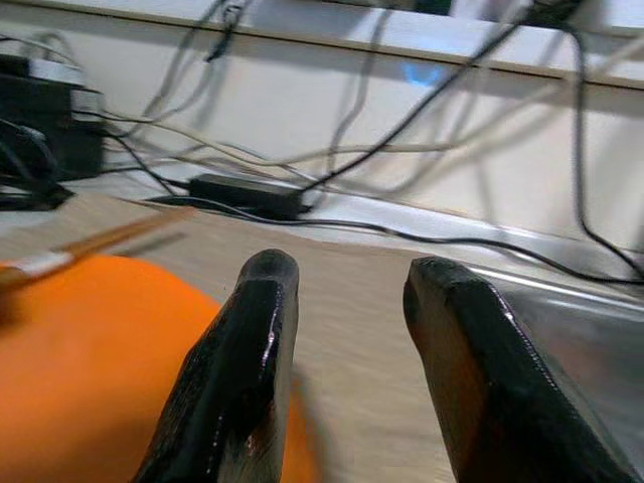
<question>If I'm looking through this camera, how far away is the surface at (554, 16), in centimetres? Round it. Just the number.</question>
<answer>41</answer>
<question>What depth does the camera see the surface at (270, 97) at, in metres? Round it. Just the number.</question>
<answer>0.50</answer>
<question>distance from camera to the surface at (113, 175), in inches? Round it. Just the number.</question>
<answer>21</answer>
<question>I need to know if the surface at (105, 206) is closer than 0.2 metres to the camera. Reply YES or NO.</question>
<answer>NO.</answer>
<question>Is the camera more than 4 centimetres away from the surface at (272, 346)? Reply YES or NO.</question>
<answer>YES.</answer>
